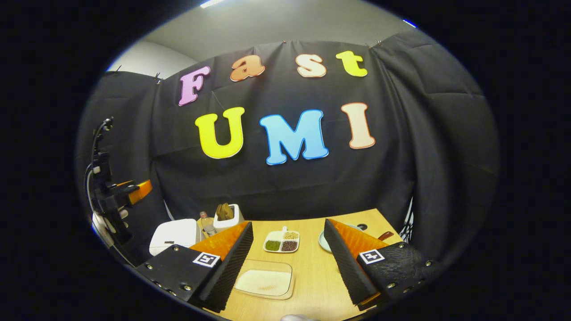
Between pixel <198, 252> and pixel <248, 82>, which is at greater depth?
=> Pixel <248, 82>
